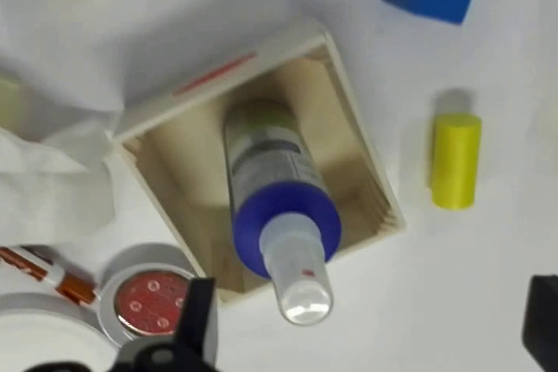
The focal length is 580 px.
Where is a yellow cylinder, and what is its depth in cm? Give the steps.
Position in the image: (458, 125)
Edges: (451, 210), (458, 114)
Apparent span = sqrt((458 - 451)**2 + (210 - 114)**2) = 96 px
True span ~ 6.6 cm
Depth = focal length * true span / apparent span = 580 * 6.6 / 96 = 39.9 cm
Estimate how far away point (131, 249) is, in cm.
42.5
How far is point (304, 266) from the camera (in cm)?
22.5
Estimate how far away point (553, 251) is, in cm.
46.5
